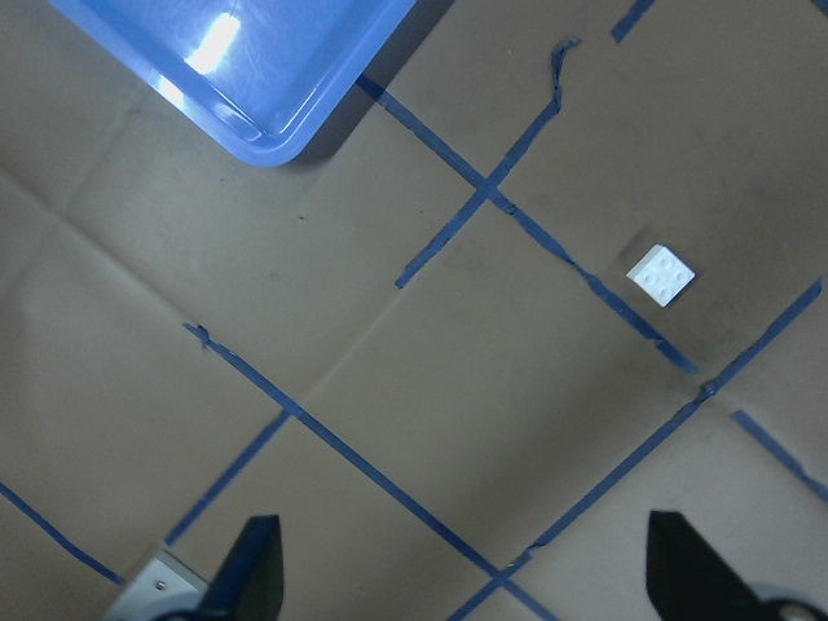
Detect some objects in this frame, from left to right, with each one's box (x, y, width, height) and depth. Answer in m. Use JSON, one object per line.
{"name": "blue plastic tray", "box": [52, 0, 363, 166], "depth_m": 0.446}
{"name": "white cube", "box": [626, 245, 69, 63], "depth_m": 0.444}

